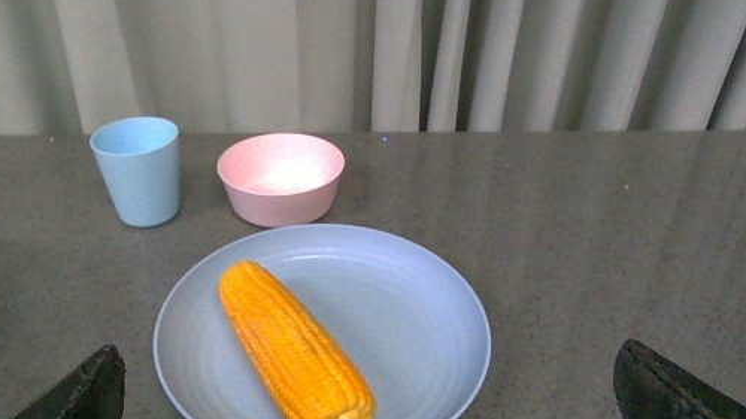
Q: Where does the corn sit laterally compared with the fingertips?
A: Left 0.3 inches.
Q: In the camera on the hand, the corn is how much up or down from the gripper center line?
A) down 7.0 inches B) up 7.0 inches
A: A
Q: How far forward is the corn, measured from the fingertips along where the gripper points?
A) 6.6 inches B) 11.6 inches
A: A
